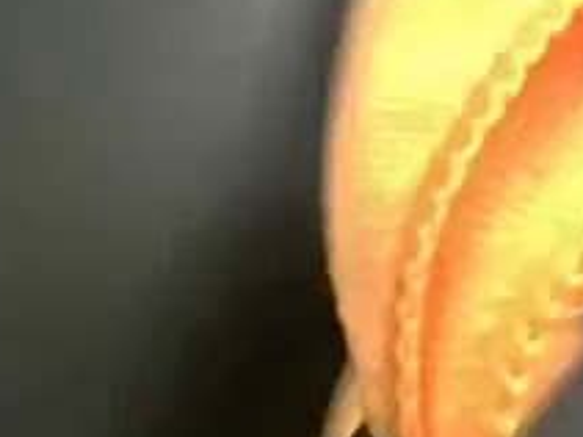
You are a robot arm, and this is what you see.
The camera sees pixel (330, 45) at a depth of twenty-five centimetres.
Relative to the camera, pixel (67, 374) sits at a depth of sixteen centimetres.
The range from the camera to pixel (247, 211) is twenty centimetres.
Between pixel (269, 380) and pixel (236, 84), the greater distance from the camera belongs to pixel (236, 84).
